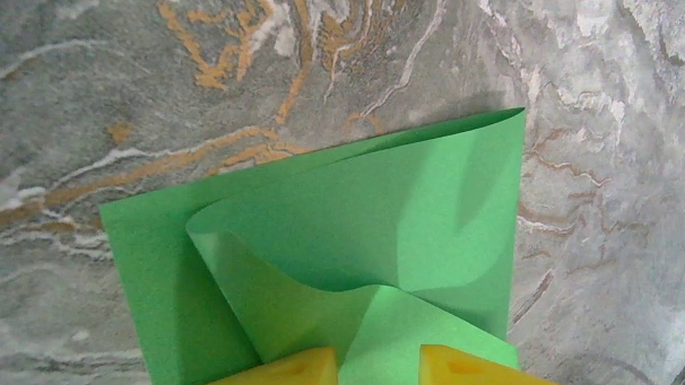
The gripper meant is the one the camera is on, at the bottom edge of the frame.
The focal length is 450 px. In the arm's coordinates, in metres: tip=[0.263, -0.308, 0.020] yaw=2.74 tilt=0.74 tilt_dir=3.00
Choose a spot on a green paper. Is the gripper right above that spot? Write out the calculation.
Green paper: at (339, 260)
Where the gripper would land: (364, 364)
Gap right in the image ≈ -0.004 m
Gap up in the image ≈ 0.025 m
Image right, in the arm's axes = (cos(yaw), sin(yaw)) = (cos(2.74), sin(2.74)) = (-0.920, 0.391)
Image up, in the arm's axes = (-sin(yaw), cos(yaw)) = (-0.391, -0.920)
Move = gap right × image right + gap up × image up = -0.004 × (-0.920, 0.391) + 0.025 × (-0.391, -0.920) = (-0.006, -0.025) m
New position = tip + move = (0.263, -0.308) + (-0.006, -0.025) = (0.257, -0.333) m
Length of the move = √((-0.006)² + (-0.025)²) = 0.026 m
Lined up (within 0.02 m)? 0.026 ≥ 0.02, so no
